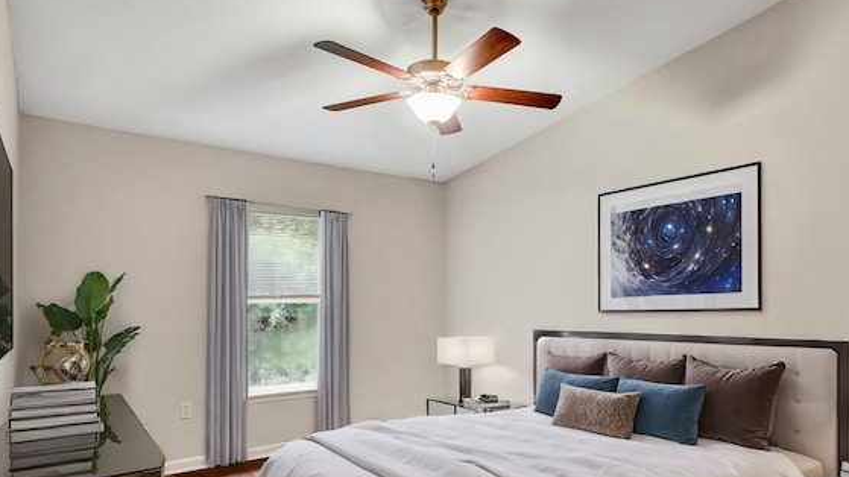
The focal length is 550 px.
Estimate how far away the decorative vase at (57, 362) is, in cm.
269.7
